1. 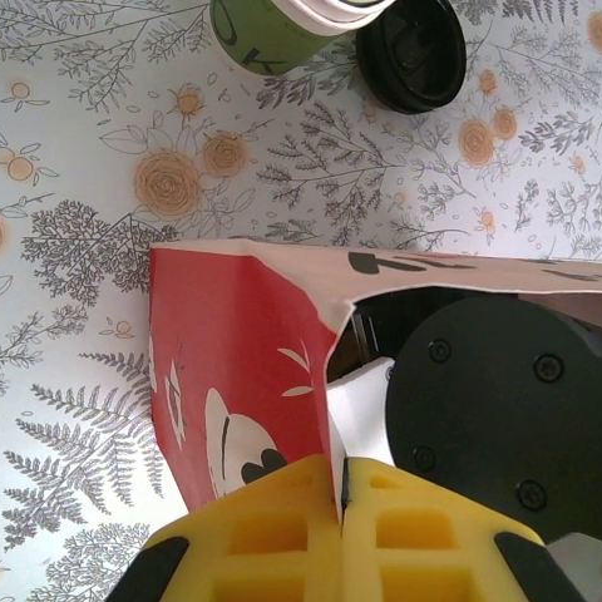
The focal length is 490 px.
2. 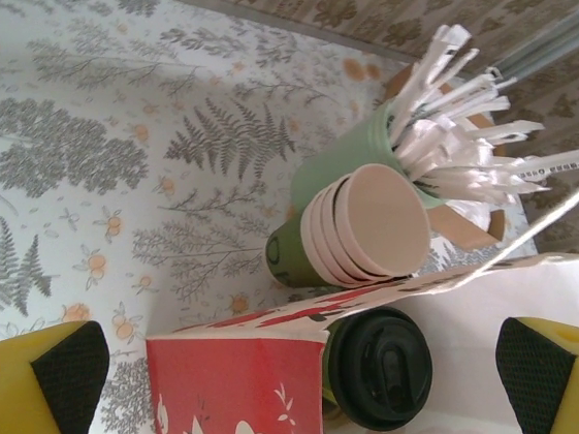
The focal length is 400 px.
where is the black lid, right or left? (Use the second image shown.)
right
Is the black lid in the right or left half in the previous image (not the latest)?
right
